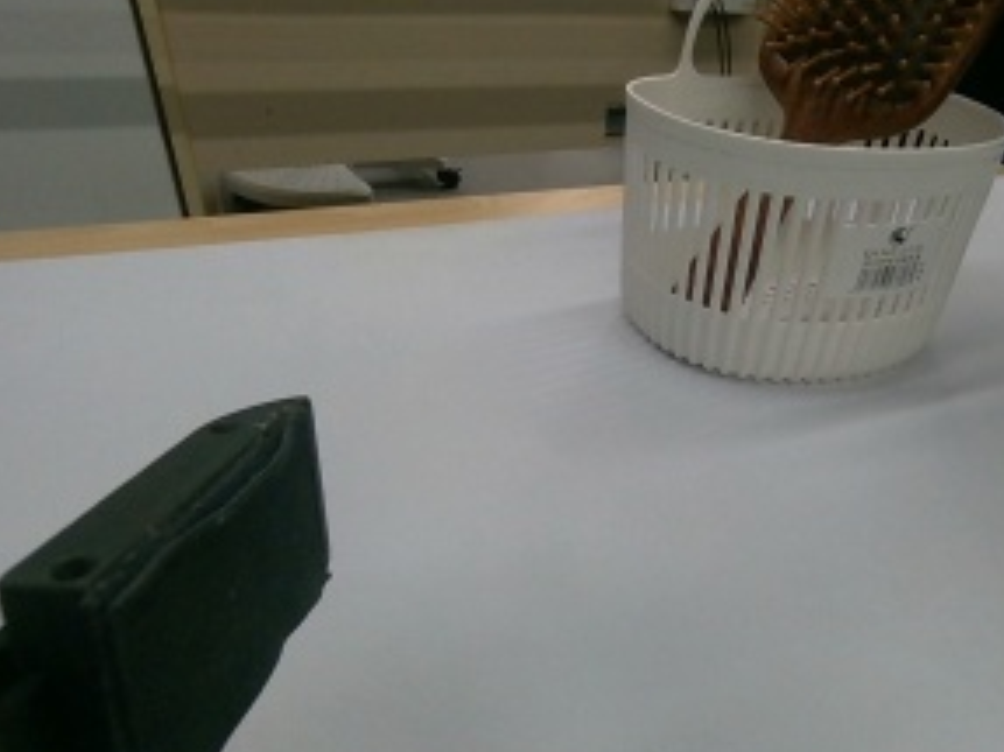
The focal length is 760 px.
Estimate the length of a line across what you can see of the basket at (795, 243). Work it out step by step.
Real size: about 15.4 cm
Opposite edges: (626, 104), (944, 302)
Apparent size = sqrt((944 - 626)^2 + (302 - 104)^2) = 375 px
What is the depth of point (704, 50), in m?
1.535
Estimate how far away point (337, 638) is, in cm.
19.9
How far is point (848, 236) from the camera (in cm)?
27.5
